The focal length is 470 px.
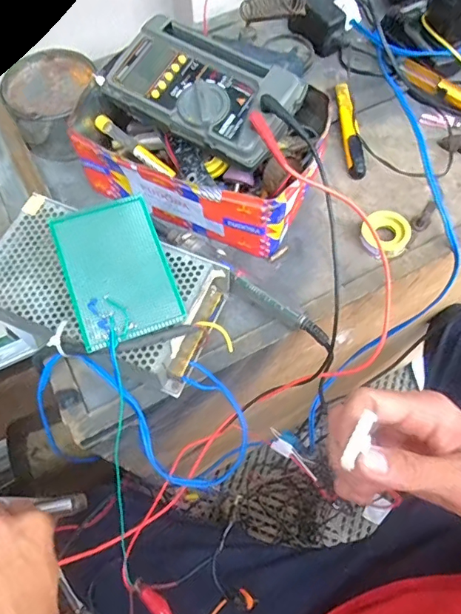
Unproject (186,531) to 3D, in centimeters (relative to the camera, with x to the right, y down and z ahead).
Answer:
(-5.0, 25.4, 53.4)

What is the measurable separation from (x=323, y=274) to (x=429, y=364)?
30.3 centimetres

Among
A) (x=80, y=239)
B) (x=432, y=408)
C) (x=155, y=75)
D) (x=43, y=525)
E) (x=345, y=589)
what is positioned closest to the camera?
(x=432, y=408)

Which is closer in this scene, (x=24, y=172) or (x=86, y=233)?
(x=86, y=233)

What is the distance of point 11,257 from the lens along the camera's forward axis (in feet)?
1.35

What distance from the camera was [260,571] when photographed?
51.7 cm

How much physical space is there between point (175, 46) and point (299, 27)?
0.756 feet

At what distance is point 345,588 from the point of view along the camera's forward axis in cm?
50.8

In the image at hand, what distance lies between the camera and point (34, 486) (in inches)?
29.30

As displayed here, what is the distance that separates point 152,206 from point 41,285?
0.14 metres

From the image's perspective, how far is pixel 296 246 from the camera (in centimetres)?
48.3

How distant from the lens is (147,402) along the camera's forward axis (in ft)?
1.35

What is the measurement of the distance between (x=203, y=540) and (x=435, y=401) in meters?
0.35

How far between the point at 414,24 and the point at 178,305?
0.44 meters

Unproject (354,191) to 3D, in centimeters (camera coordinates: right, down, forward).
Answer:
(13.3, -12.3, 50.7)

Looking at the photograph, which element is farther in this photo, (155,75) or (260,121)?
(155,75)

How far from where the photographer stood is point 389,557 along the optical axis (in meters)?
0.51

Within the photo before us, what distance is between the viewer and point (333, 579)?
1.683ft

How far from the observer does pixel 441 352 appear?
662 millimetres

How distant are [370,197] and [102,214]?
28.1cm

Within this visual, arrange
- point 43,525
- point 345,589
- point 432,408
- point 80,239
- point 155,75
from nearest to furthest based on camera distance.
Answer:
point 432,408
point 43,525
point 80,239
point 155,75
point 345,589

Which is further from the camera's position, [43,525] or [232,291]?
[232,291]

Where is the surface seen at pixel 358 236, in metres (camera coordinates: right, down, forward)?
(0.128, -0.071, 0.474)
